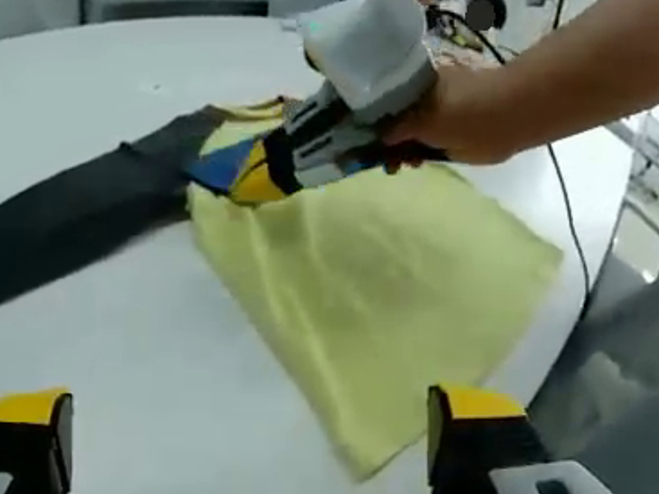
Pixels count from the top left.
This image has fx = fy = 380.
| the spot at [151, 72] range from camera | 0.528 m |
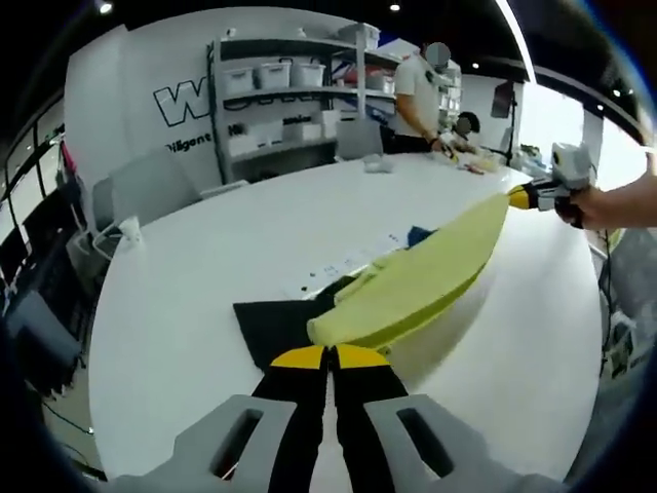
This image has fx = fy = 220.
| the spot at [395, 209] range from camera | 0.574 m |
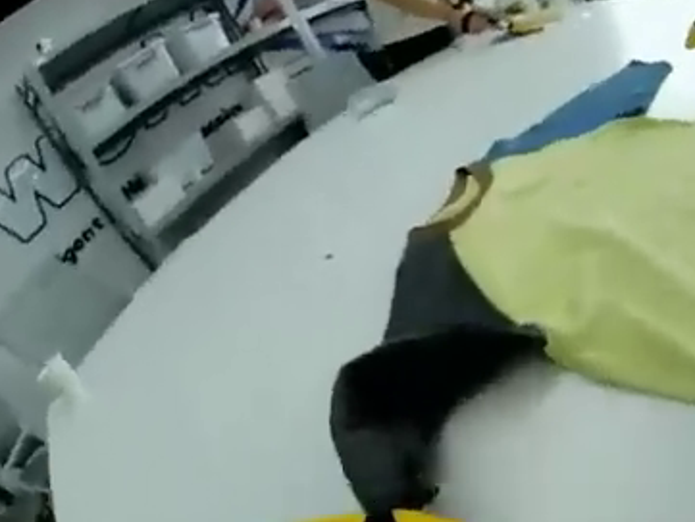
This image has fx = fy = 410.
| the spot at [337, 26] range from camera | 3.182 m |
